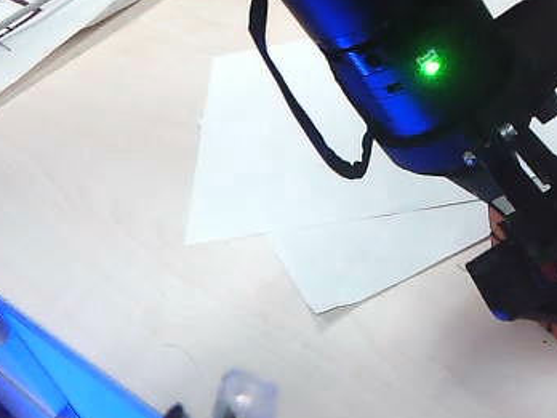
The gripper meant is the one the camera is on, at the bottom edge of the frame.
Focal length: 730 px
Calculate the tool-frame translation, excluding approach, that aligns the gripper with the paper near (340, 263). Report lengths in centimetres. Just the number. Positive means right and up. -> 4.4, -19.2
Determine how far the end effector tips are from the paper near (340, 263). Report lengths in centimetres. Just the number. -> 31.4
